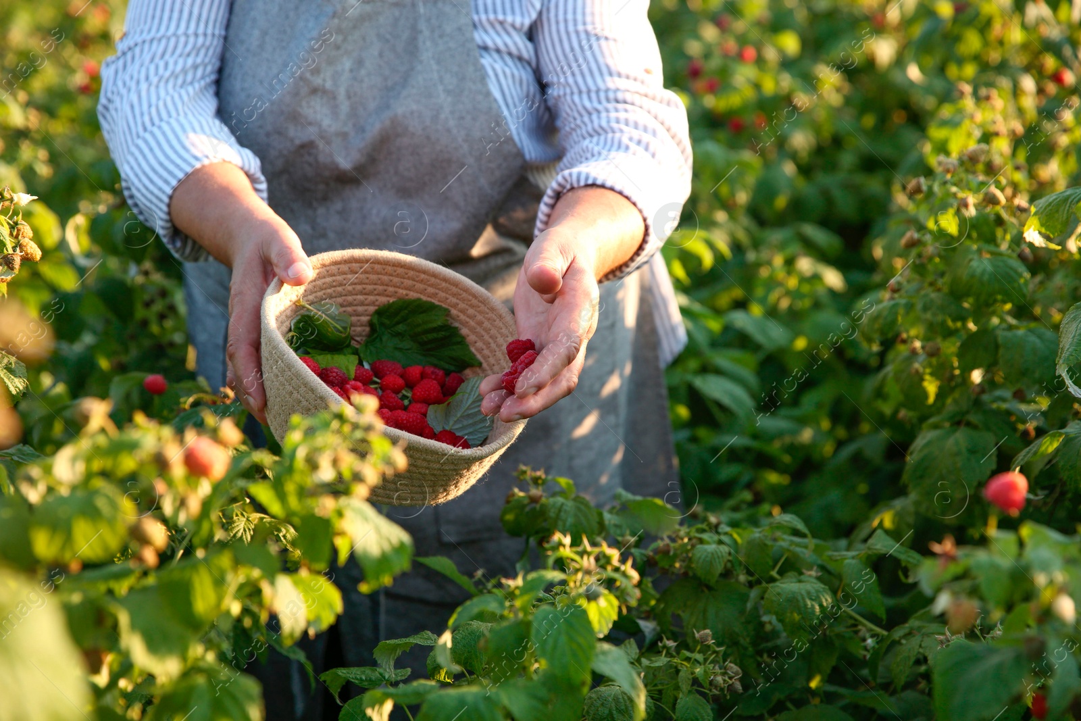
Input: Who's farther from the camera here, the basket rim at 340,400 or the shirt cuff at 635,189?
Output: shirt cuff
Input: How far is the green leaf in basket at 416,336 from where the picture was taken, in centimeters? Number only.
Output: 124.0
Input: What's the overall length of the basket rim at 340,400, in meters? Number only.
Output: 0.204
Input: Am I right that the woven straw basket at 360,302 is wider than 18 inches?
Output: Nope
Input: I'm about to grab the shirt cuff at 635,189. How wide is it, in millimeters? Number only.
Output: 113
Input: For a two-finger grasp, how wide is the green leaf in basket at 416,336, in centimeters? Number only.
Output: 5.7
